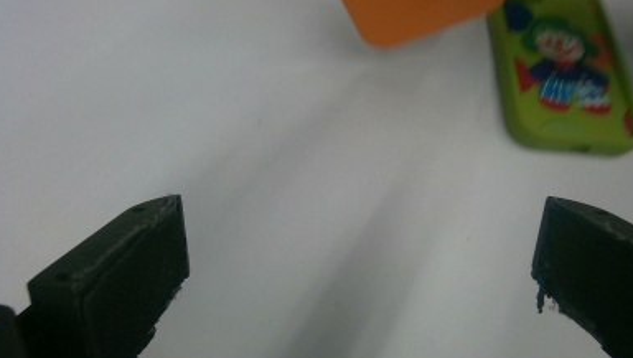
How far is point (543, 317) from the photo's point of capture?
16.0 cm

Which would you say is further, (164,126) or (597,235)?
(164,126)

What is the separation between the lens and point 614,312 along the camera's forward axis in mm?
68

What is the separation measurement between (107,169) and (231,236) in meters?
0.075

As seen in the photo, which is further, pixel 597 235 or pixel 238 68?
pixel 238 68

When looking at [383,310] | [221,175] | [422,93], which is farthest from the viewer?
[422,93]

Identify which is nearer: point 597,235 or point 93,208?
point 597,235

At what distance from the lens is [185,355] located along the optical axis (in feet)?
0.493

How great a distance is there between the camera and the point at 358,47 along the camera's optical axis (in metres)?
0.226

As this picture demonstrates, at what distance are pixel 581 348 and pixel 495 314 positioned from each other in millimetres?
40

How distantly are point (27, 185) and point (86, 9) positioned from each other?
0.124 m

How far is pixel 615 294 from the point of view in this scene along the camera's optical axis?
6.8cm

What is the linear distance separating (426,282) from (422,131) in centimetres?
8.4

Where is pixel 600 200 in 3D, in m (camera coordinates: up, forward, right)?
(-0.012, 0.186, 0.153)

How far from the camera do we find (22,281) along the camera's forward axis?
0.161m

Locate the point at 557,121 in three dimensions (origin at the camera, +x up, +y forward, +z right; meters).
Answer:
(0.032, 0.191, 0.133)

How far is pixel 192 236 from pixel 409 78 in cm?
15.3

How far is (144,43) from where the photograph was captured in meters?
0.222

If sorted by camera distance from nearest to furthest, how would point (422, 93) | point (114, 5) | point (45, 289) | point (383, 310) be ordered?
point (45, 289), point (383, 310), point (422, 93), point (114, 5)

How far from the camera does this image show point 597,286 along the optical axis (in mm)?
71

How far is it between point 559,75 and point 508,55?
31 millimetres

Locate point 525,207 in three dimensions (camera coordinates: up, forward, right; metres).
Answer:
(-0.015, 0.183, 0.109)

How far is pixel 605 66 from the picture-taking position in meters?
0.209
